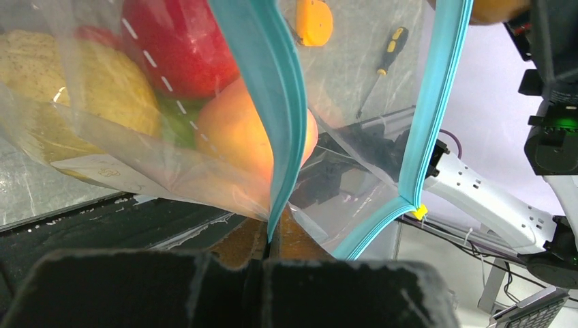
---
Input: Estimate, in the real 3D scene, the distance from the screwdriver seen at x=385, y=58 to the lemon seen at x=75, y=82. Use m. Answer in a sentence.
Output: A string stretched from the screwdriver seen at x=385, y=58 to the lemon seen at x=75, y=82 would measure 0.529 metres.
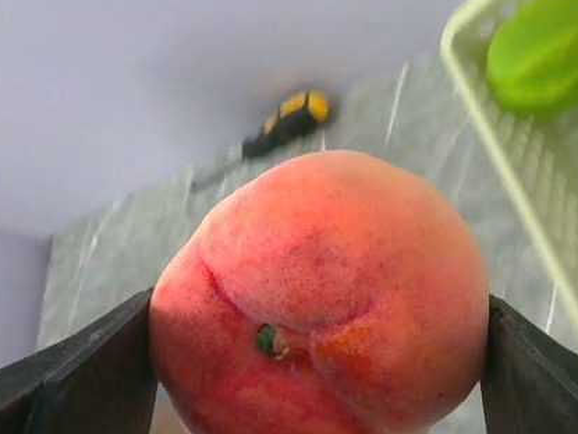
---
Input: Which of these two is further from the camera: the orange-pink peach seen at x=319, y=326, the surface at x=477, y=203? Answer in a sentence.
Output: Of the orange-pink peach seen at x=319, y=326 and the surface at x=477, y=203, the one farther from the camera is the surface at x=477, y=203.
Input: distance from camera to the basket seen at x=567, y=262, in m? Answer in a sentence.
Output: The basket seen at x=567, y=262 has a depth from the camera of 0.246 metres.
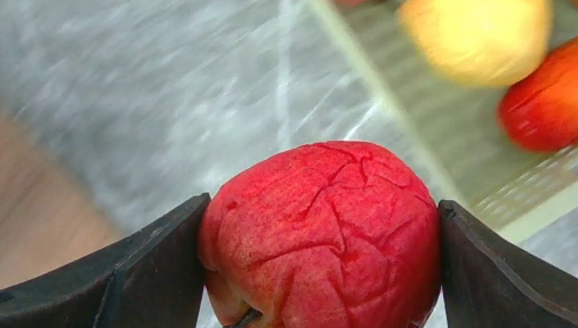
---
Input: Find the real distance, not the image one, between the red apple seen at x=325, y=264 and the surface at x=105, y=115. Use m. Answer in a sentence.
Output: The surface at x=105, y=115 lies at a distance from the red apple seen at x=325, y=264 of about 0.286 metres.
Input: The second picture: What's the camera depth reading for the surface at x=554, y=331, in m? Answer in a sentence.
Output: The surface at x=554, y=331 lies at roughly 0.320 metres from the camera.
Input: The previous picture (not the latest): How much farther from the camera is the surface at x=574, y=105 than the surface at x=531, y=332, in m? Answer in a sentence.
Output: The surface at x=574, y=105 is more remote from the camera than the surface at x=531, y=332 by 0.195 metres.
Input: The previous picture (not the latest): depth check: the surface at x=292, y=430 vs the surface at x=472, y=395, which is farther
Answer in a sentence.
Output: Between the surface at x=292, y=430 and the surface at x=472, y=395, the more distant from the lens is the surface at x=472, y=395.
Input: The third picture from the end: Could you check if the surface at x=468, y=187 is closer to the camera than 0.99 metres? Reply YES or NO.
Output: YES
